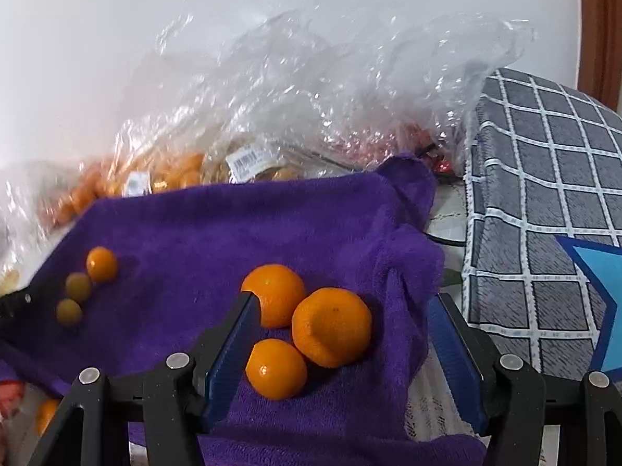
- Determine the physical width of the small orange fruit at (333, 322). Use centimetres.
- About 4.0 cm
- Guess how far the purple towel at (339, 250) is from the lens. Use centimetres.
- About 22.9 cm
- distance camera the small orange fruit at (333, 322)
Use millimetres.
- About 149 mm
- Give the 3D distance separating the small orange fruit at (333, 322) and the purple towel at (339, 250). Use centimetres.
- About 8.4 cm
